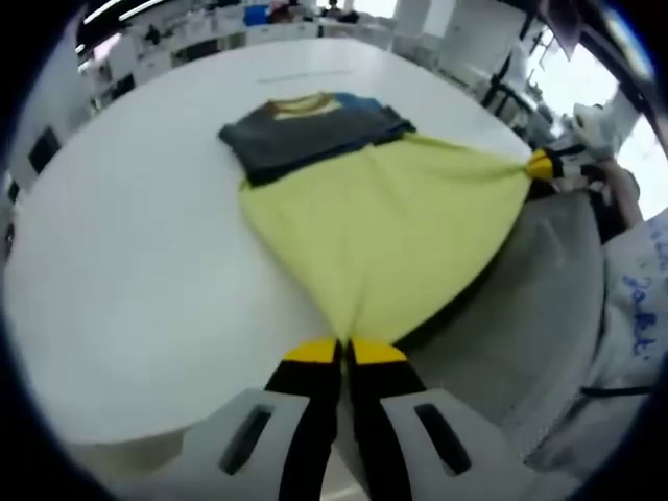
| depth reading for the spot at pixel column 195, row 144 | 29.1 cm |
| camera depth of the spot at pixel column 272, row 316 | 19.4 cm |
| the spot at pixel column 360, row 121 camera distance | 34.6 cm |
